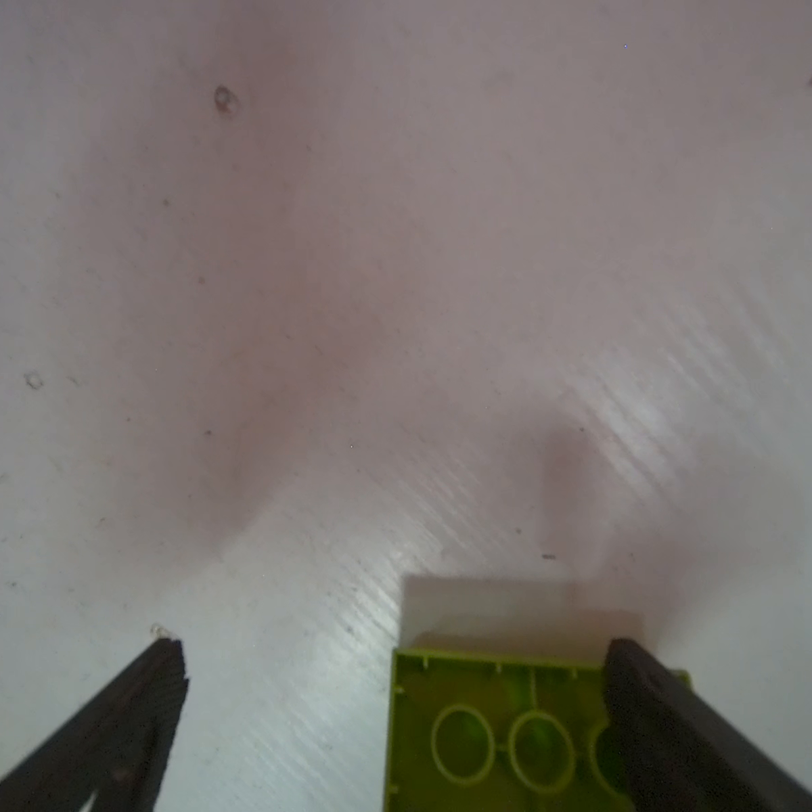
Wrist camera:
Query: Give the two-axis move, ignoring depth, that centers the gripper on the lime green lego at <498, 725>.
Result: right by 24 millimeters, down by 12 millimeters
